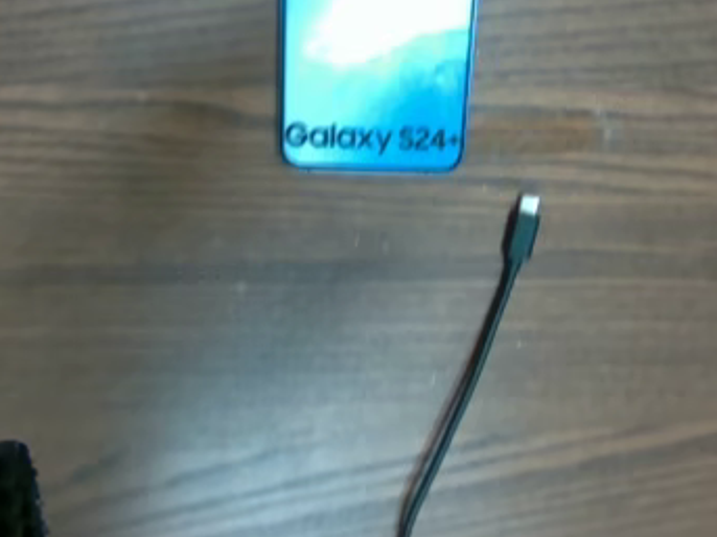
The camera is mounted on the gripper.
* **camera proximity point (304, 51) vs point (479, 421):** point (304, 51)
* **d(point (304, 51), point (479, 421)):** 18.8 centimeters
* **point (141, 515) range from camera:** 32.7 centimeters
